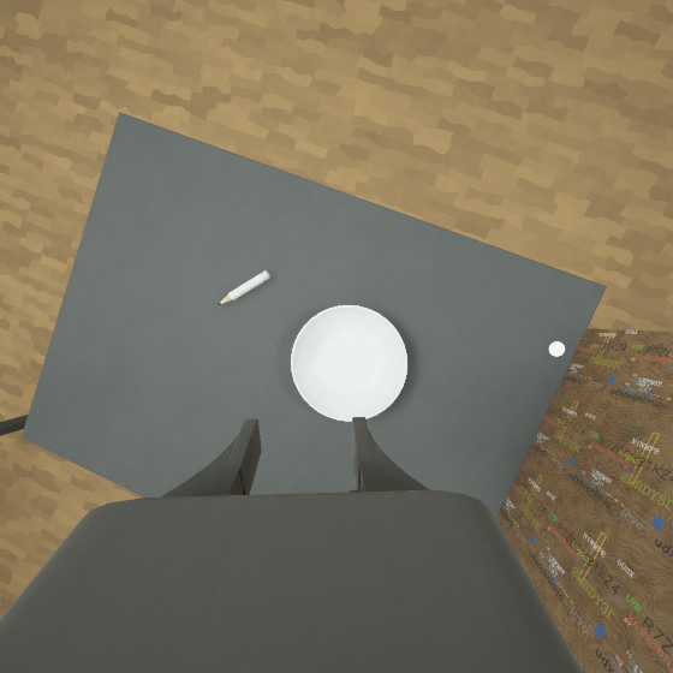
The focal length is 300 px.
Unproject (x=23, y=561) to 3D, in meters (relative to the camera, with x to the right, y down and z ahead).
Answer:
(-1.520, 1.094, 1.447)

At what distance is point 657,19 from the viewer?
1023 mm

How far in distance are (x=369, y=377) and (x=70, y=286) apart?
544mm

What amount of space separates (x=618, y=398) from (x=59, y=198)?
2062 mm

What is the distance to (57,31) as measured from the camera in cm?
128.3

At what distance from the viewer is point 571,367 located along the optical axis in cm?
74.1

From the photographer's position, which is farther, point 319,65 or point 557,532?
point 319,65

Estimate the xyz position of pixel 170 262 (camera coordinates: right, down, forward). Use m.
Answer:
(-0.279, -0.124, 0.500)

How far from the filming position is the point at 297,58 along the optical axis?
1.171 metres

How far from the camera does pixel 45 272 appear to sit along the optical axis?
4.431 feet

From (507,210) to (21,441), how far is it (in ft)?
7.746

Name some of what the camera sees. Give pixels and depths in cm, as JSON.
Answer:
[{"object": "coin", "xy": [557, 349], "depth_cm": 43.4}, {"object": "marker", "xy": [246, 287], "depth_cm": 47.3}, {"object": "bowl", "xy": [349, 363], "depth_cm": 46.9}]

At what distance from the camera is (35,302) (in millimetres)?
1365

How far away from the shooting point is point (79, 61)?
1.278 meters

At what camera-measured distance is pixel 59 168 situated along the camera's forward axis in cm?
131.5

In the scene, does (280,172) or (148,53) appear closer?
(280,172)

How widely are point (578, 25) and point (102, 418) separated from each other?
1.851m

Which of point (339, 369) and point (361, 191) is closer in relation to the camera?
point (339, 369)
